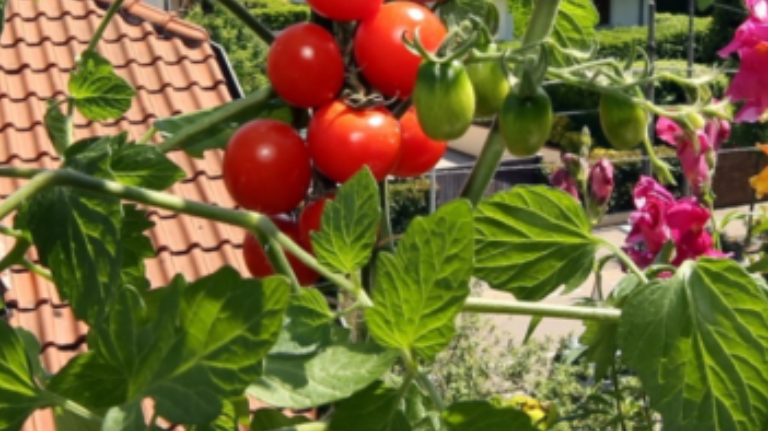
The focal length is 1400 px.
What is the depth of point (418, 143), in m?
0.718
